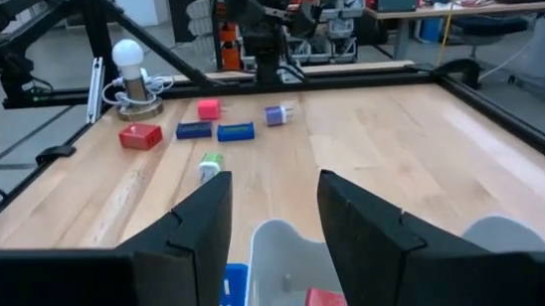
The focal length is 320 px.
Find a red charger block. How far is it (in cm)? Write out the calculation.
Pixel: (140, 136)
Endpoints: (119, 136), (162, 136)
Size in pixels = 162 - 119 = 43 px
Real size: about 6.9 cm
Depth = focal length * real size / size in pixels = 320 * 6.9 / 43 = 51.3 cm
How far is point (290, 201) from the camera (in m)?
0.388
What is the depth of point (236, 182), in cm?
43.4
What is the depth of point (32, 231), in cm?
37.7
